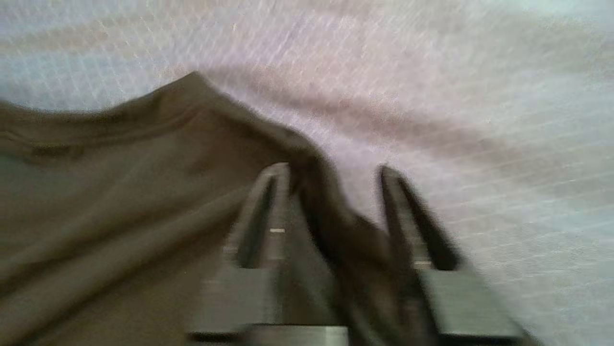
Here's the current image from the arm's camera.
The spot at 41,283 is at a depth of 10 cm.
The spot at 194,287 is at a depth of 10 cm.
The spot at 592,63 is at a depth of 16 cm.
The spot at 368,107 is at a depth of 16 cm.
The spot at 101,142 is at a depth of 12 cm.
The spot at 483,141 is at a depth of 15 cm.
